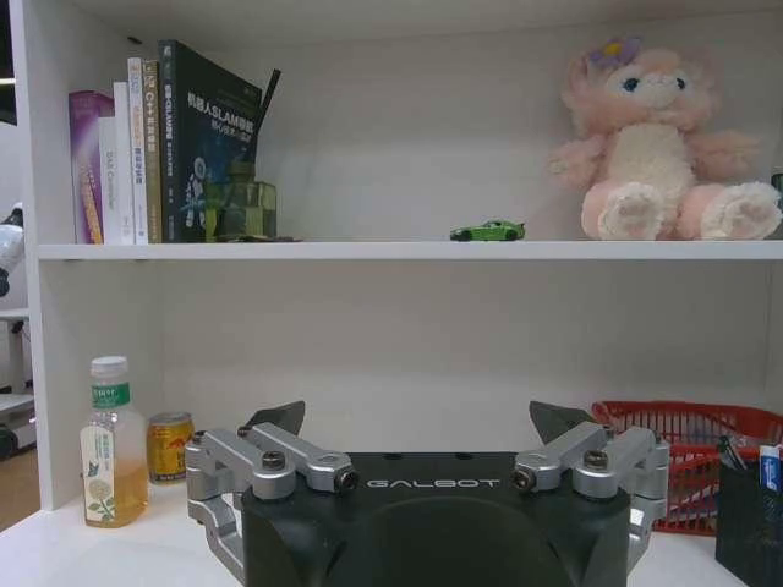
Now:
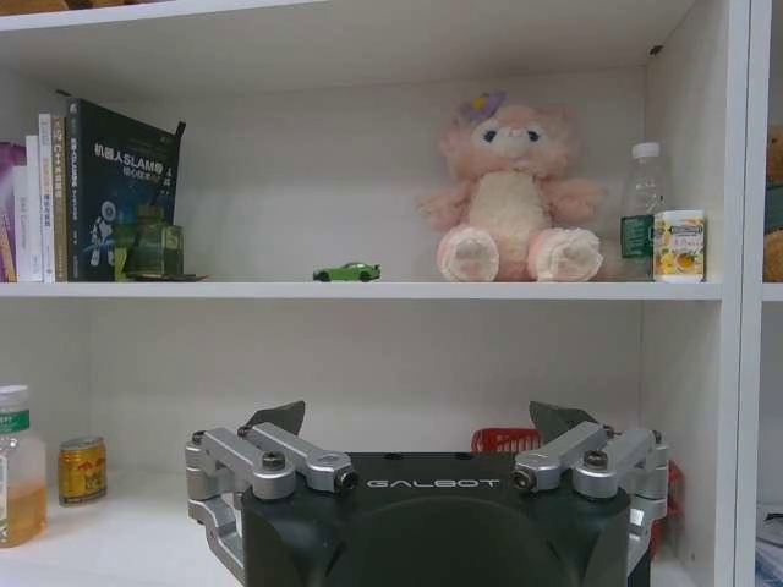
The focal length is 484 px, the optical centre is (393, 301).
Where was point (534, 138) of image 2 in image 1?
[681, 86]
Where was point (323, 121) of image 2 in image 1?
[423, 72]
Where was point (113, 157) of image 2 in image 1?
[203, 108]
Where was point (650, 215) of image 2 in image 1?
out of view
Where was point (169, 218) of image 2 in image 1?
[251, 178]
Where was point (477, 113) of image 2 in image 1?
[611, 59]
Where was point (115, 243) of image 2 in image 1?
[205, 204]
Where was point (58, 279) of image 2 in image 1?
[151, 241]
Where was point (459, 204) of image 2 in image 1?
[595, 160]
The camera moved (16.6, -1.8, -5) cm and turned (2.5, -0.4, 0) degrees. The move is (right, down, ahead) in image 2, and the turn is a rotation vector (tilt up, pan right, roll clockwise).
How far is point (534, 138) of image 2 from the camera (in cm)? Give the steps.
Match in image 1: (681, 86)
Lens distortion: small
Corrected for the turn = (681, 86) rotated by (-2.5, 0.4, 0) degrees = (680, 110)
Shift in x = 680 - 534 = 146 px
Pixels from centre = 680 - 393 = 287 px
Depth = (focal length × move right - pixels from centre × move ahead) / shift = (484 × 16.6 - 287 × (-5)) / 146 = (8034.4 - (-1435)) / 146 = 9469.4 / 146 = 64.9 cm
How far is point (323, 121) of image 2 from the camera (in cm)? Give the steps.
Match in image 1: (423, 72)
Lens distortion: small
Corrected for the turn = (423, 72) rotated by (-2.5, 0.4, 0) degrees = (426, 97)
Shift in x = 426 - 323 = 103 px
Pixels from centre = 426 - 393 = 33 px
Depth = (focal length × move right - pixels from centre × move ahead) / shift = (484 × 16.6 - 33 × (-5)) / 103 = (8034.4 - (-165)) / 103 = 8199.4 / 103 = 79.6 cm
